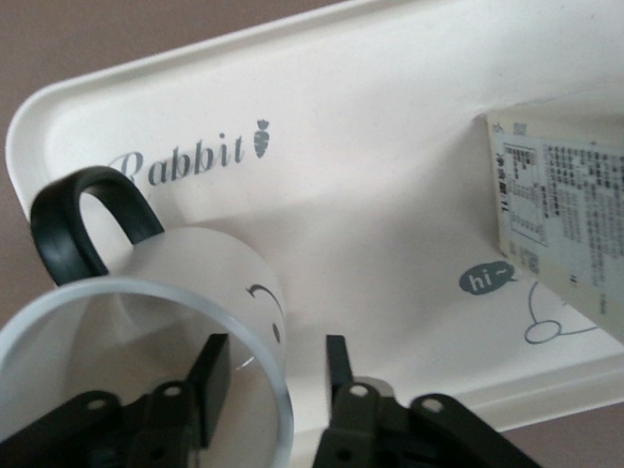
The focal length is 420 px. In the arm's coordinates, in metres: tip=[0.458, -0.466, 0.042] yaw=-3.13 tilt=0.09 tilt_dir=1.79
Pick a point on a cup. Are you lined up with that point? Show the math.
Cup: at (124, 328)
Where the gripper would land: (275, 372)
Gap right in the image ≈ -0.072 m
Gap up in the image ≈ 0.006 m
Image right, in the arm's axes = (cos(yaw), sin(yaw)) = (cos(-3.13), sin(-3.13)) = (-1.000, -0.012)
Image up, in the arm's axes = (-sin(yaw), cos(yaw)) = (0.012, -1.000)
Move = gap right * image right + gap up * image up = -0.072 * (-1.000, -0.012) + 0.006 * (0.012, -1.000) = (0.072, -0.005) m
Target = tip + move = (0.458, -0.466) + (0.072, -0.005) = (0.530, -0.471) m
Distance to move = sqrt(0.072^2 + (-0.005)^2) = 0.072 m
Lined up (within 0.02 m)? 0.072 >= 0.02, so no
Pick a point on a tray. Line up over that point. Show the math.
Tray: at (315, 135)
Where the gripper would land: (275, 372)
Gap right in the image ≈ 0.019 m
Gap up in the image ≈ 0.093 m
Image right, in the arm's axes = (cos(yaw), sin(yaw)) = (cos(-3.13), sin(-3.13)) = (-1.000, -0.012)
Image up, in the arm's axes = (-sin(yaw), cos(yaw)) = (0.012, -1.000)
Move = gap right * image right + gap up * image up = 0.019 * (-1.000, -0.012) + 0.093 * (0.012, -1.000) = (-0.018, -0.093) m
Target = tip + move = (0.458, -0.466) + (-0.018, -0.093) = (0.440, -0.559) m
Distance to move = sqrt((-0.018)^2 + (-0.093)^2) = 0.095 m
Already lined up (within 0.02 m)? 0.095 >= 0.02, so no
